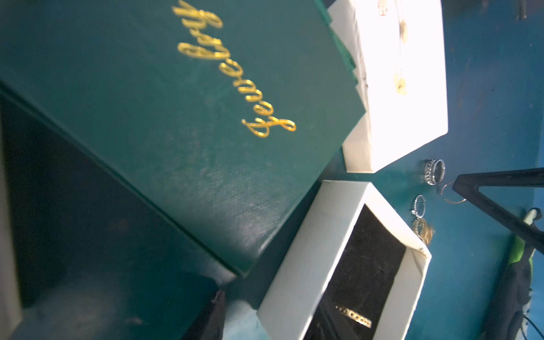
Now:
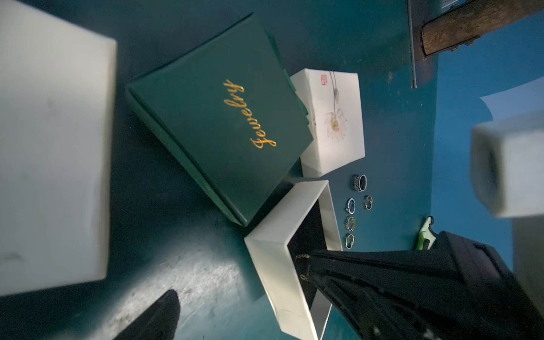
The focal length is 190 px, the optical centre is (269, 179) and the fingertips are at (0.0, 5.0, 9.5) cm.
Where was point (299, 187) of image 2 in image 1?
[331, 191]
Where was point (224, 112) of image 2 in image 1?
[183, 73]
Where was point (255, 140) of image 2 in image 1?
[253, 122]
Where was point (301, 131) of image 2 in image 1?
[344, 98]
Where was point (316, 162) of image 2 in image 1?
[369, 150]
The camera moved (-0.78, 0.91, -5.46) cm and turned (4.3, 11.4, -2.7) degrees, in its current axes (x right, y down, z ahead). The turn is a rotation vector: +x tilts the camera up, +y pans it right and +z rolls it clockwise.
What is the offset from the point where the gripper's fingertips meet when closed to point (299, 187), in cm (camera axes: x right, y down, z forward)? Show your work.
Same point in image 1: (331, 191)
Lens distortion: small
Without the rotation = (331, 191) rotated by (-4.3, -11.4, 2.7) degrees = (291, 207)
Shift in y = 207 − 187 = 20 px
Pixels from centre = 207 − 179 = 28 px
Depth = (focal length × move down − pixels from centre × move ahead) ÷ shift = (190 × 0.91 − 28 × (-5.46)) ÷ 20 = (172.9 − (-152.88)) ÷ 20 = 325.78 ÷ 20 = 16.3 cm
Right of the camera = (x − centre x) × depth ÷ focal length = (299 − 269) × 16.3 ÷ 190 = 2.6 cm
Down from the camera = (y − centre y) × depth ÷ focal length = (187 − 179) × 16.3 ÷ 190 = 0.7 cm
From the fingertips = (right, down, depth) − fingertips = (2.6, 0.7, 16.3) − (0.0, 5.0, 9.5) = (2.6, -4.3, 6.8) cm
Between the fingers? no
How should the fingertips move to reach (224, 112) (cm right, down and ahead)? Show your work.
Same point in image 1: (183, 73)
Lens distortion: small
Without the rotation = (183, 73) rotated by (-4.3, -11.4, 2.7) degrees = (143, 75)
Shift in x = 143 − 224 = -81 px
Pixels from centre = 143 − 269 = -126 px
Depth = (focal length × move right − pixels from centre × move ahead) ÷ shift = (190 × (-0.78) − (-126) × (-5.46)) ÷ (-81) = (-148.2 − 687.96) ÷ (-81) = -836.16 ÷ (-81) = 10.3 cm
Right of the camera ≈ -2.4 cm
Down from the camera ≈ -3.4 cm
From the fingertips = (right, down, depth) − fingertips = (-2.4, -3.4, 10.3) − (0.0, 5.0, 9.5) = (-2.4, -8.4, 0.8) cm
Between the fingers? no
